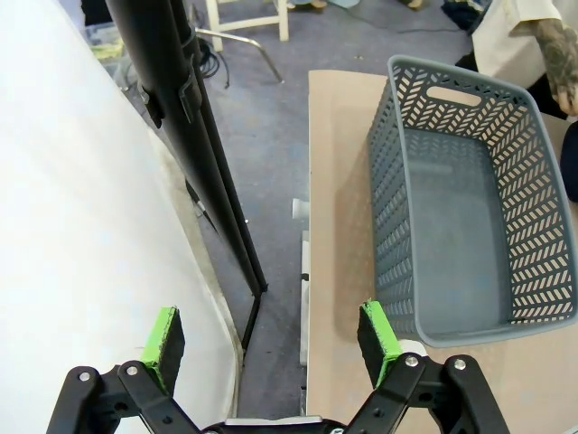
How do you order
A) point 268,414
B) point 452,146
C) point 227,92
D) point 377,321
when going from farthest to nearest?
point 227,92 → point 268,414 → point 452,146 → point 377,321

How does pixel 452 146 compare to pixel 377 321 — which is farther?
pixel 452 146

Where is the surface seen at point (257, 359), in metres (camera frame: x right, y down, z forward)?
(-0.113, 0.518, 1.139)

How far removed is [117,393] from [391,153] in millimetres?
310

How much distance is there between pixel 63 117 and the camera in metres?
0.536

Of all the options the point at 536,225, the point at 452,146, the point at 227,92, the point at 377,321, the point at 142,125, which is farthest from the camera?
the point at 227,92

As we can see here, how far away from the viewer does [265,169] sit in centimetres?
140.7

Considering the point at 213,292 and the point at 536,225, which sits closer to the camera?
the point at 536,225

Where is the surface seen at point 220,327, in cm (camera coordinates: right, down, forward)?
(-22.5, 36.1, 104.1)

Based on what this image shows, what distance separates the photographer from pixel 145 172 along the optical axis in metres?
1.050

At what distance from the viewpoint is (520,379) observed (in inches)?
13.01

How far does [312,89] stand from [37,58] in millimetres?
572

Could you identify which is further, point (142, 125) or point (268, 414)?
point (142, 125)

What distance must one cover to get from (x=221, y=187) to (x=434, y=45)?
2074 mm

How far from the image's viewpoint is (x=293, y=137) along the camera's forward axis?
1461 millimetres

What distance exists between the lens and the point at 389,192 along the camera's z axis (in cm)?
32.4

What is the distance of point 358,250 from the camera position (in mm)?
380

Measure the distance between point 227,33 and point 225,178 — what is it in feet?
5.649

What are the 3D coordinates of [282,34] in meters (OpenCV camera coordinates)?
(-0.034, -1.027, 1.630)

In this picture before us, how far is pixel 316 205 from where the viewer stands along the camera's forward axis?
395 mm

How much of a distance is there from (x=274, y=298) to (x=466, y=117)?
0.985 metres

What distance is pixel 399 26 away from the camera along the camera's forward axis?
1.783 metres

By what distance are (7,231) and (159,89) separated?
0.295 m
